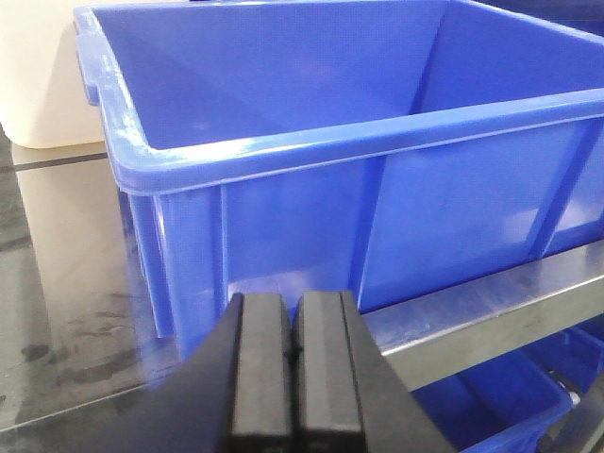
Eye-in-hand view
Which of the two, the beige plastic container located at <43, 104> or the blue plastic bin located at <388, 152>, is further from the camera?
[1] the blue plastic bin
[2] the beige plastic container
2
